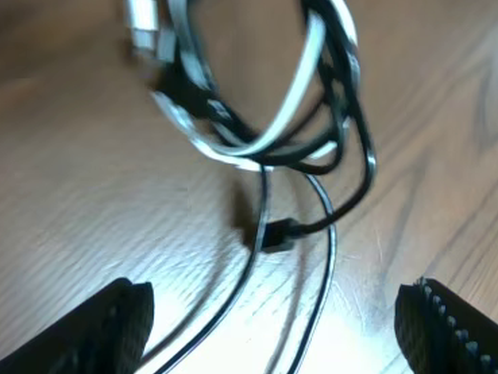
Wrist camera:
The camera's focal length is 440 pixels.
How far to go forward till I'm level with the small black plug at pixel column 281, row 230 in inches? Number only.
4.9
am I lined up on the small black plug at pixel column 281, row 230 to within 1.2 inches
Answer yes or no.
No.
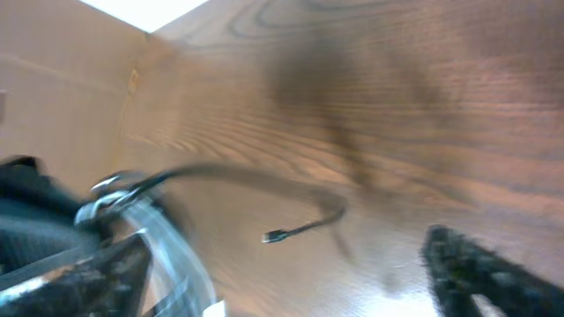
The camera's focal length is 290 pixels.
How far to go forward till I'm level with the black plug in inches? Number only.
8.7
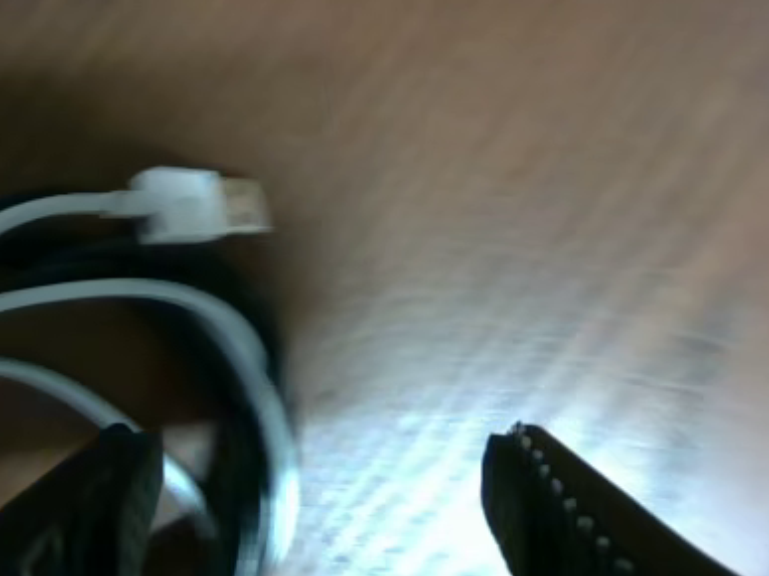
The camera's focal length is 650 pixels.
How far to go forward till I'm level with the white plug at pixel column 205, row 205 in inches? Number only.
2.0
